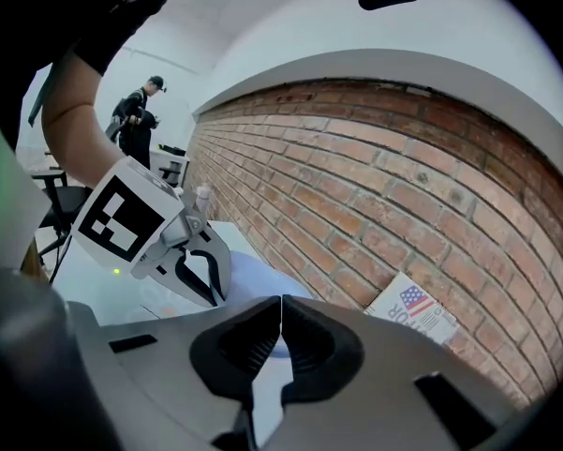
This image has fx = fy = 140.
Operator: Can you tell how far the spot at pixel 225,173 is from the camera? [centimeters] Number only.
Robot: 85.9
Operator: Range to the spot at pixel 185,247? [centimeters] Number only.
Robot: 14.0
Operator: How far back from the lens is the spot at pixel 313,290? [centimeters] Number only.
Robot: 39.9
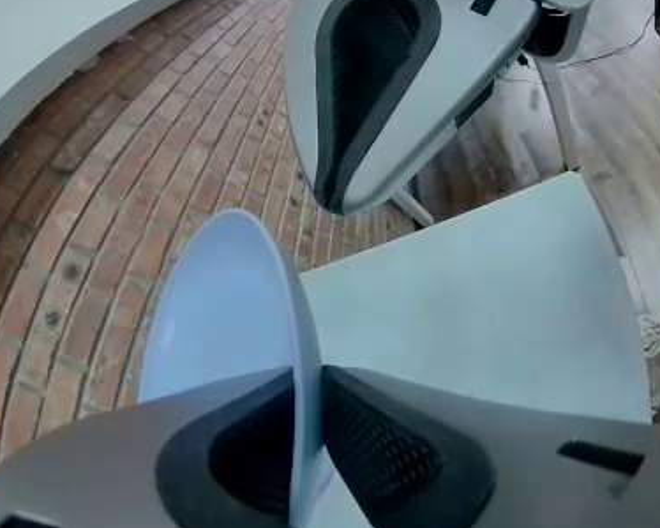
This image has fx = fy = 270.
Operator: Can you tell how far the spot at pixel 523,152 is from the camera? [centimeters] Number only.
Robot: 110.1
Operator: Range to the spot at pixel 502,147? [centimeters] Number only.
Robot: 119.7
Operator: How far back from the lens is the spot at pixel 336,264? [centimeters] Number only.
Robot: 60.2
